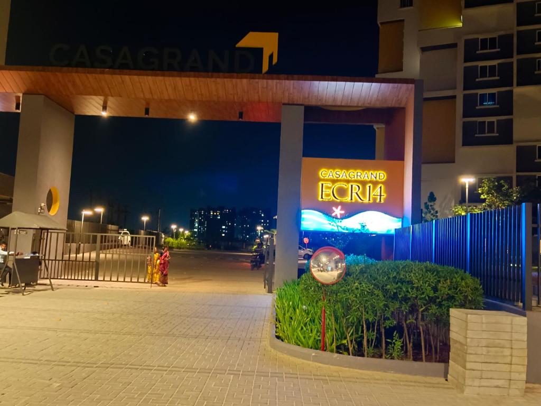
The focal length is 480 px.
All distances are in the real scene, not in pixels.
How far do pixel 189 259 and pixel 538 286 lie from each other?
105 ft

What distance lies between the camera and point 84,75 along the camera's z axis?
591 inches

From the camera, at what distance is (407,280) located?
688cm

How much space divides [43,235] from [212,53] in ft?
27.7

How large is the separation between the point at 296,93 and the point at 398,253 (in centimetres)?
581

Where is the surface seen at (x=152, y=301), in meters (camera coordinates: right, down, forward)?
(-3.11, 2.58, 12.71)

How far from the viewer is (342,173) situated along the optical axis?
1570 cm

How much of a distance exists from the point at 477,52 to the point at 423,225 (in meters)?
37.2

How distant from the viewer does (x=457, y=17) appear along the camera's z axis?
144 feet

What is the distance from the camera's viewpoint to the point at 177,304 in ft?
40.0

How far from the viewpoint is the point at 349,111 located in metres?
17.4

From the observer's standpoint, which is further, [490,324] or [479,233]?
[479,233]

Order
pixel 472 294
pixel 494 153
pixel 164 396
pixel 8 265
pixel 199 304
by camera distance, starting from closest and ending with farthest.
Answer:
pixel 164 396 → pixel 472 294 → pixel 199 304 → pixel 8 265 → pixel 494 153

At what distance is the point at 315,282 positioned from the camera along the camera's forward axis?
7.47 metres

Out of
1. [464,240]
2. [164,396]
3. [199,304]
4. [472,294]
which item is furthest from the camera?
[199,304]

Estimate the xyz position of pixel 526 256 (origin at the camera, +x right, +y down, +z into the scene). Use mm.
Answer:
(3283, 686, 6172)

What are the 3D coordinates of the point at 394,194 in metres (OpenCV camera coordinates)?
(4.00, -0.28, 15.52)

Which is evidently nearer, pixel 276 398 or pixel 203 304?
pixel 276 398

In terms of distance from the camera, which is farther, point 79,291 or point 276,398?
point 79,291

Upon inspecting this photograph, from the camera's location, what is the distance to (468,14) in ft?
139

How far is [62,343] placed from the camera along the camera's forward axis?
24.3ft

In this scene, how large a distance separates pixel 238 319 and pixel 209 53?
8.52 meters

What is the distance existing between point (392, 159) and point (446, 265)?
989cm
